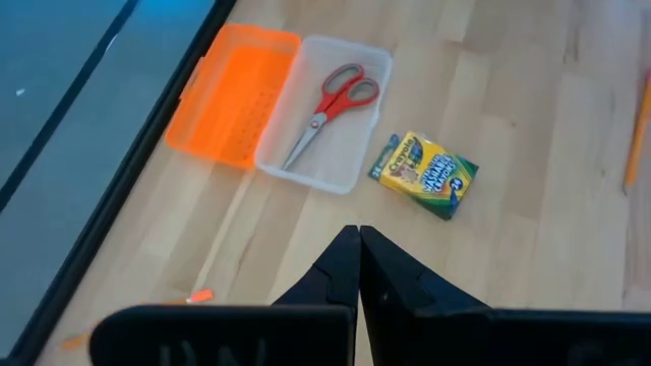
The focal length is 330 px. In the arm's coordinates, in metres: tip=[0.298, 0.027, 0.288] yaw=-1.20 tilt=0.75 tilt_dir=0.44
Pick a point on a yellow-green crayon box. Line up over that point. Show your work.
Yellow-green crayon box: at (417, 168)
Spot straight below the gripper: (355, 302)
Error right in the picture ≈ 0.079 m
Error up in the picture ≈ 0.152 m
Picture right, in the arm's axes = (cos(yaw), sin(yaw)) = (cos(-1.20), sin(-1.20)) = (0.362, -0.932)
Picture up, in the arm's axes = (-sin(yaw), cos(yaw)) = (0.932, 0.362)
Move = error right · picture right + error up · picture up = 0.079 · (0.362, -0.932) + 0.152 · (0.932, 0.362) = (0.170, -0.019) m
Target = tip + move = (0.298, 0.027) + (0.170, -0.019) = (0.468, 0.008) m
Length of the move = √(0.170² + (-0.019)²) = 0.171 m
Lined up before the move (within 0.02 m)? 0.171 ≥ 0.02, so no
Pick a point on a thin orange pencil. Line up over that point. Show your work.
Thin orange pencil: at (204, 295)
Spot straight below the gripper: (355, 302)
Error right in the picture ≈ -0.184 m
Error up in the picture ≈ 0.008 m
Picture right, in the arm's axes = (cos(yaw), sin(yaw)) = (cos(-1.20), sin(-1.20)) = (0.362, -0.932)
Picture up, in the arm's axes = (-sin(yaw), cos(yaw)) = (0.932, 0.362)
Move = error right · picture right + error up · picture up = -0.184 · (0.362, -0.932) + 0.008 · (0.932, 0.362) = (-0.059, 0.174) m
Target = tip + move = (0.298, 0.027) + (-0.059, 0.174) = (0.239, 0.201) m
Length of the move = √((-0.059)² + 0.174²) = 0.184 m
Lined up before the move (within 0.02 m)? 0.184 ≥ 0.02, so no
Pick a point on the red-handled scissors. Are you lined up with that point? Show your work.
Red-handled scissors: at (349, 90)
Spot straight below the gripper: (355, 302)
Error right in the picture ≈ 0.000 m
Error up in the picture ≈ 0.283 m
Picture right, in the arm's axes = (cos(yaw), sin(yaw)) = (cos(-1.20), sin(-1.20)) = (0.362, -0.932)
Picture up, in the arm's axes = (-sin(yaw), cos(yaw)) = (0.932, 0.362)
Move = error right · picture right + error up · picture up = 0.000 · (0.362, -0.932) + 0.283 · (0.932, 0.362) = (0.264, 0.102) m
Target = tip + move = (0.298, 0.027) + (0.264, 0.102) = (0.562, 0.129) m
Length of the move = √(0.264² + 0.102²) = 0.283 m
Lined up (within 0.02 m)? 0.283 ≥ 0.02, so no
